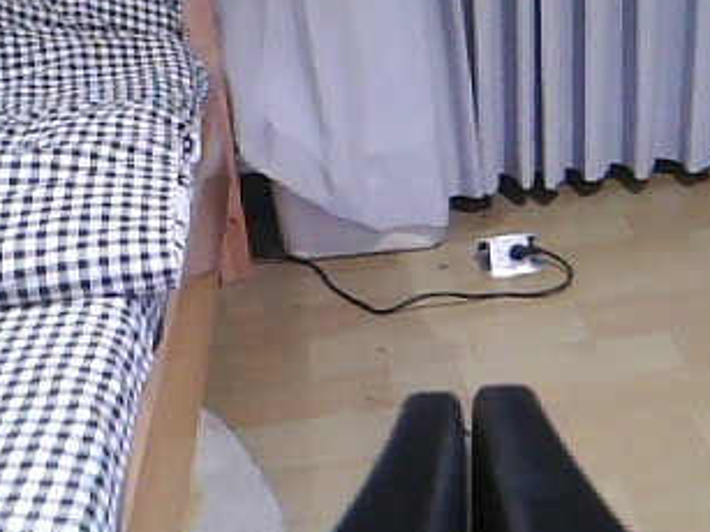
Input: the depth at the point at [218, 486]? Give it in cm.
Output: 168.8 cm.
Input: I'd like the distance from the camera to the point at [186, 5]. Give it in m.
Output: 2.040 m.
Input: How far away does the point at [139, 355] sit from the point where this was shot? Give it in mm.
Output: 1170 mm.
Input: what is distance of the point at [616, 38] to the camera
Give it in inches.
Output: 92.7 in.
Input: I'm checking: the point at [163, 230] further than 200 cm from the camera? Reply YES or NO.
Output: NO.
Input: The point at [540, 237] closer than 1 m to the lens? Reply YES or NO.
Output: NO.
